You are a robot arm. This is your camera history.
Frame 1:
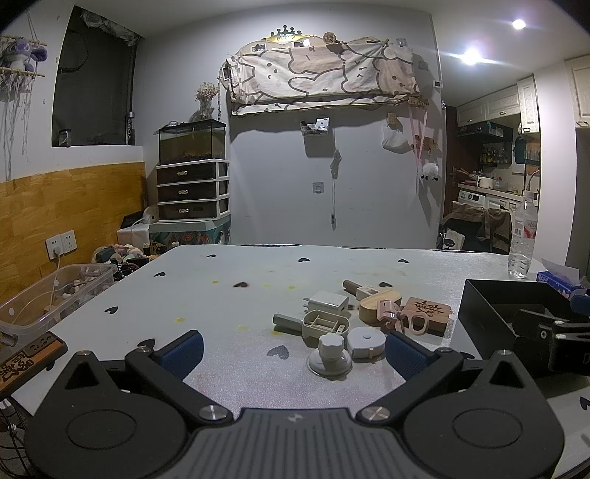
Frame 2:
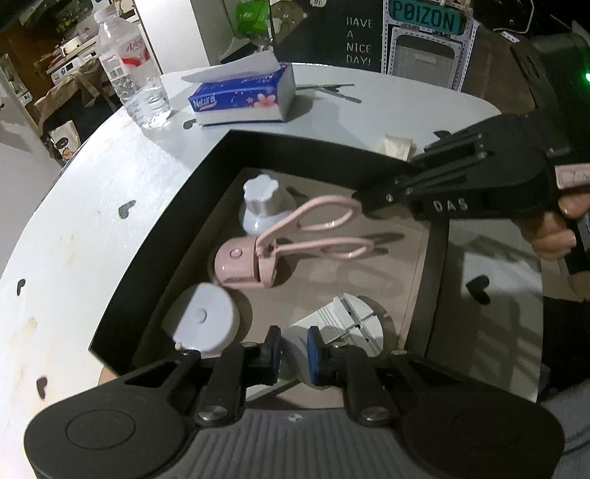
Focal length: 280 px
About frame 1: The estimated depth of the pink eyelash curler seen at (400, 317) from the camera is 363 millimetres.
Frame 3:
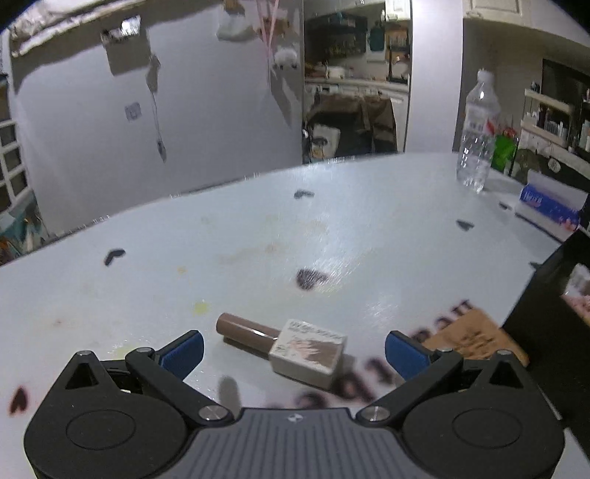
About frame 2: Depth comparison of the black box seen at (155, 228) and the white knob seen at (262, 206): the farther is the white knob.
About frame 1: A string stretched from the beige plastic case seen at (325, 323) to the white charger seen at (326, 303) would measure 39 millimetres.
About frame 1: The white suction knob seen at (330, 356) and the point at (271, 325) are 132 millimetres apart.
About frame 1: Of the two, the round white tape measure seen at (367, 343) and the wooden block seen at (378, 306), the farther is the wooden block.
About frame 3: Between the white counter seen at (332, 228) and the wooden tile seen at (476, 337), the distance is 190 millimetres.
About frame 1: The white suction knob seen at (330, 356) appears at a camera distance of 301 millimetres.
